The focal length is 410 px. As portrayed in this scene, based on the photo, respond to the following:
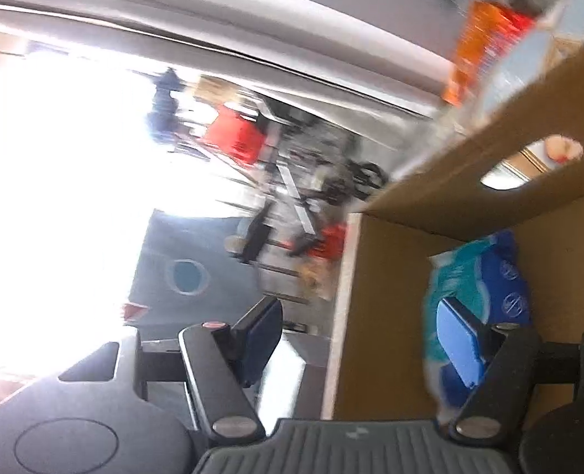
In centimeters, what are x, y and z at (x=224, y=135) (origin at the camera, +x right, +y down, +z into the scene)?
(-33.1, -48.1, 194.3)

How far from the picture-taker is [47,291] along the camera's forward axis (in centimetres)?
219.0

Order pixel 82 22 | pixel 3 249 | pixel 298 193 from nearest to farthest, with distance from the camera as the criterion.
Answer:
pixel 82 22 < pixel 298 193 < pixel 3 249

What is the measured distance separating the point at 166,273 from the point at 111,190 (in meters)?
0.651

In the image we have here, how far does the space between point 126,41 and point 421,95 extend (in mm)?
1074

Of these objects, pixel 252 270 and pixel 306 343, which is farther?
pixel 252 270

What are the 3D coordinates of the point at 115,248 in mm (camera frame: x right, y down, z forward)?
(-1064, 80, 2338)

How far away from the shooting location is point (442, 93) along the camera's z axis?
4.429 ft

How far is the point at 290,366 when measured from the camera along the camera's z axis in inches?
44.12

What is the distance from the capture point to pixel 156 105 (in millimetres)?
1944

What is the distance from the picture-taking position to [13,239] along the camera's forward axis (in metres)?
2.185

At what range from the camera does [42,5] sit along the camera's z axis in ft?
3.790

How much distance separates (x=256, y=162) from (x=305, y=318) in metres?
0.884

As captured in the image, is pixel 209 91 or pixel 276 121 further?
pixel 209 91

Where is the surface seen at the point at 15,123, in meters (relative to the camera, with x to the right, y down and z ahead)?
(-1.910, -0.706, 2.275)

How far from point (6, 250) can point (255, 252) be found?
1.661m

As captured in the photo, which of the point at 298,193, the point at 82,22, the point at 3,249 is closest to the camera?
the point at 82,22

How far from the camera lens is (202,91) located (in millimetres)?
2323

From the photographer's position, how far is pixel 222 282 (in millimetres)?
2287

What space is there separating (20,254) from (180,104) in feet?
4.524

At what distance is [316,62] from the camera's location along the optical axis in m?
1.294

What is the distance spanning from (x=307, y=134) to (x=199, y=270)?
3.299 ft
